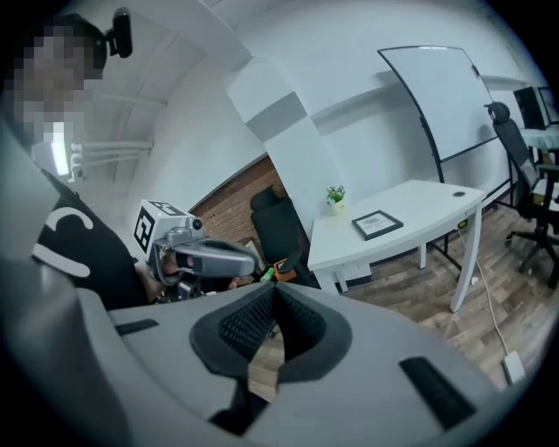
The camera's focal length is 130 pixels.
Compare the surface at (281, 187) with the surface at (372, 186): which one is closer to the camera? surface at (372, 186)
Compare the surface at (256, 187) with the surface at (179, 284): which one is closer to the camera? surface at (179, 284)
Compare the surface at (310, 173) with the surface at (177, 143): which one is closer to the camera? surface at (310, 173)
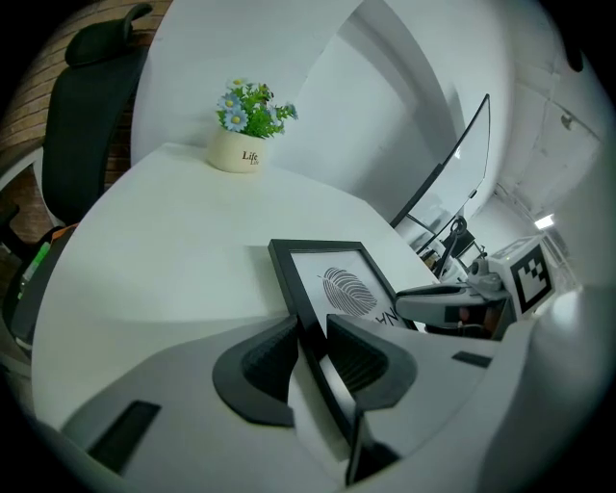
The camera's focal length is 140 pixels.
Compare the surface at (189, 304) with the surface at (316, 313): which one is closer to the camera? surface at (189, 304)
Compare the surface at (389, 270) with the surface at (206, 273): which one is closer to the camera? surface at (206, 273)
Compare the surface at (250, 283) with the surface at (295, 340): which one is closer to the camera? surface at (295, 340)
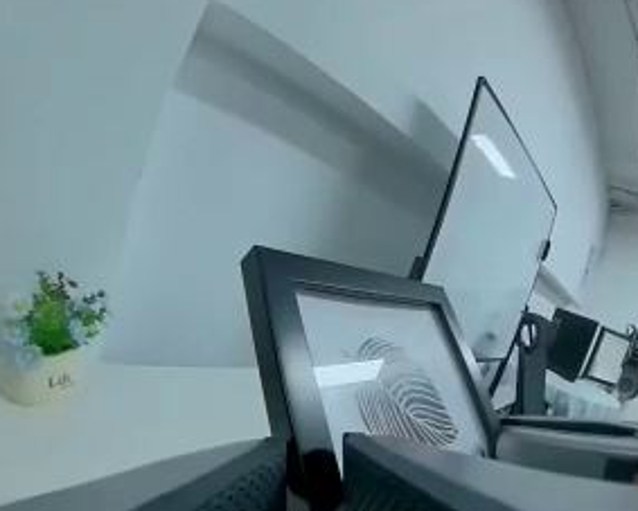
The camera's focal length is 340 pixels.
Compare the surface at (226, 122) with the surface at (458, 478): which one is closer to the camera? surface at (458, 478)
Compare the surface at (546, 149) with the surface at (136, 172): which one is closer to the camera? surface at (136, 172)
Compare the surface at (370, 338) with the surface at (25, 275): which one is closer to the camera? surface at (370, 338)
